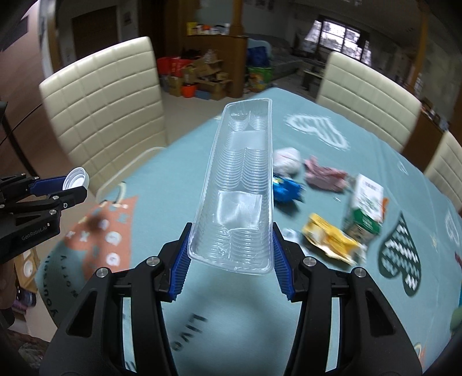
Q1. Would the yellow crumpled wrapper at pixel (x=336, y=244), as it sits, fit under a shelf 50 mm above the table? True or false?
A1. True.

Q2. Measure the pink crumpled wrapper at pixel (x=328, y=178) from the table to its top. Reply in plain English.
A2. As it sits, the pink crumpled wrapper at pixel (x=328, y=178) is 39 mm tall.

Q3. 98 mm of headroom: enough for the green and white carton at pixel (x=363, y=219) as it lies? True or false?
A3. True.

